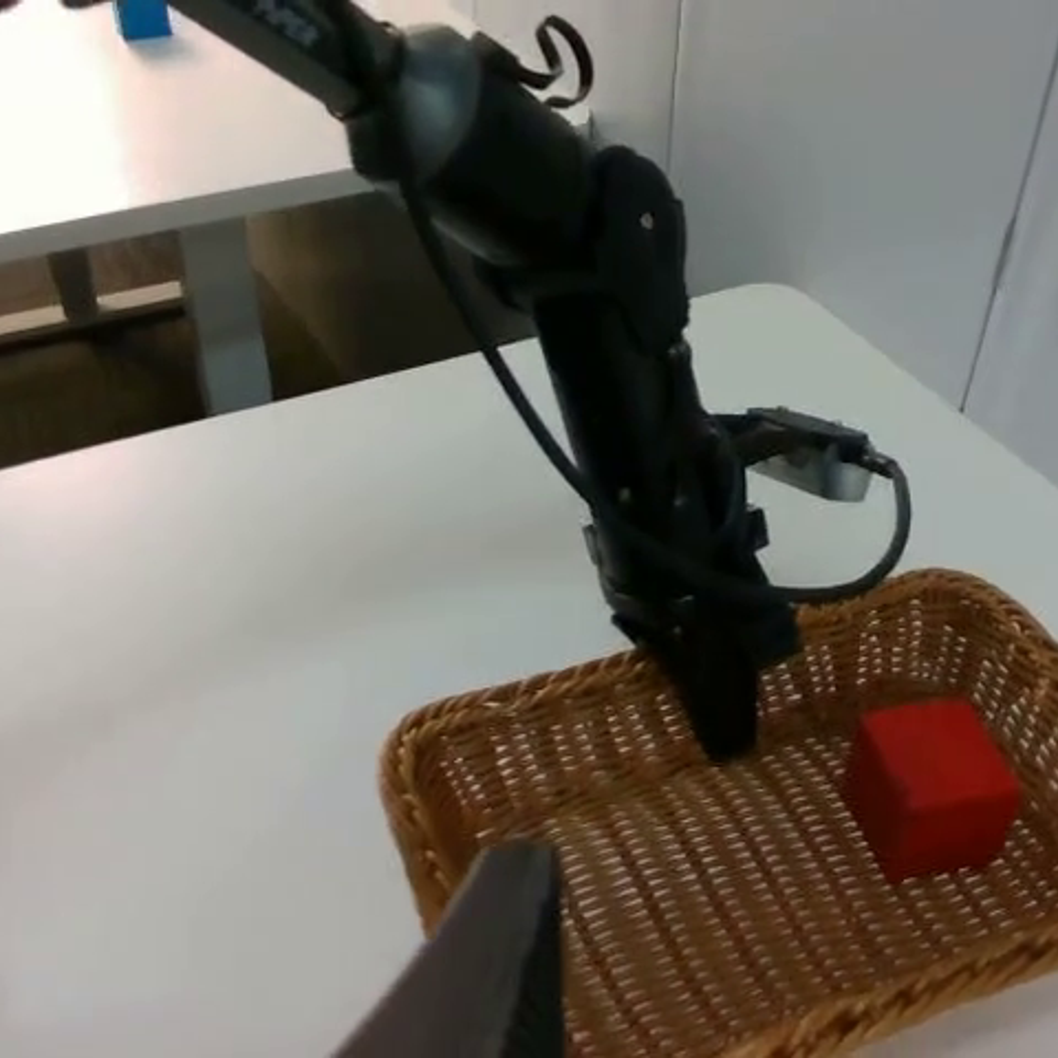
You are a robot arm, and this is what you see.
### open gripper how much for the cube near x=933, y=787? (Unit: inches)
3.0

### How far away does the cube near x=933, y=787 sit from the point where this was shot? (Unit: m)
0.579

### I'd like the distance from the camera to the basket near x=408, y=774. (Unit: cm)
56.1

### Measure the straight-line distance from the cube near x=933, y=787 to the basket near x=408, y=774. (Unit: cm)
22.4

